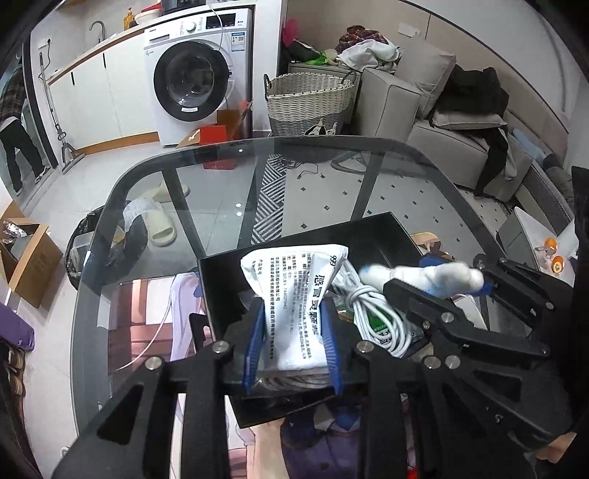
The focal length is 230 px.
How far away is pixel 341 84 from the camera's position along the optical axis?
40.84 inches

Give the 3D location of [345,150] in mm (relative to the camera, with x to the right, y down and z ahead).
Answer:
(115, -206, 457)

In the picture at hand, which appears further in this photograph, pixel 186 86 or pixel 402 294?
pixel 186 86

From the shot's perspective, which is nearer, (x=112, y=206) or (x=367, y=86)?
(x=112, y=206)

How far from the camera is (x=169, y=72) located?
0.81 m

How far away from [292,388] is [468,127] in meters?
1.47

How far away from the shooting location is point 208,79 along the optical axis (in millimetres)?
900

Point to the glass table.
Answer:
(220, 177)

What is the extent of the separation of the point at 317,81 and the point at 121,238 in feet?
4.20

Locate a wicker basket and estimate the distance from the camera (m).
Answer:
[307,103], 0.833 m

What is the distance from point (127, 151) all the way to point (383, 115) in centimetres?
166.9

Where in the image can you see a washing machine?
(194,74)

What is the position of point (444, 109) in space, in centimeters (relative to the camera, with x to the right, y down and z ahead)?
(82.9, -74.3, 86.8)

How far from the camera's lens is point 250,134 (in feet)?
4.02

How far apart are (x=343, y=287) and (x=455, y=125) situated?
1324 mm

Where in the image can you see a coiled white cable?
[372,313]

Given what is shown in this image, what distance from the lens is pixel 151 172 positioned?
376mm

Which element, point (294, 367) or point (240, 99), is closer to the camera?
point (294, 367)

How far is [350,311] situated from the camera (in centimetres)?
16.3

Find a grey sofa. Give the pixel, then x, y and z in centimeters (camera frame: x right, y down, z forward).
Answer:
[441,122], at (81.4, -67.2, 90.3)

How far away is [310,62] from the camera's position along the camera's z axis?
101.1 cm

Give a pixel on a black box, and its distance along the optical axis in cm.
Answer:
(372, 230), 20.0 cm

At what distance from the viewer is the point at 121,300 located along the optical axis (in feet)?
0.64
